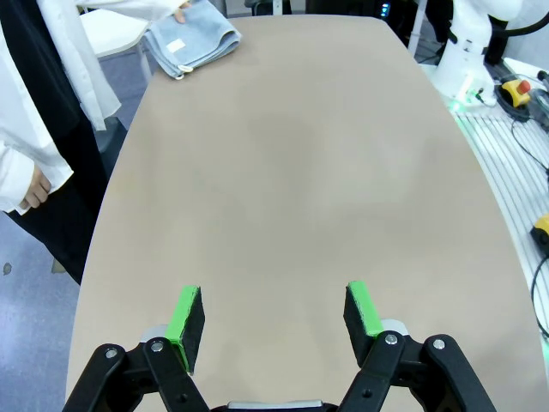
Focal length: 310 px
the spot at pixel (x=248, y=226) z distance from camera:
0.386 m
depth at the spot at pixel (x=504, y=129):
0.693 m
depth at the spot at pixel (x=433, y=298):
0.322 m
the spot at pixel (x=260, y=222) observed depth:
0.388 m
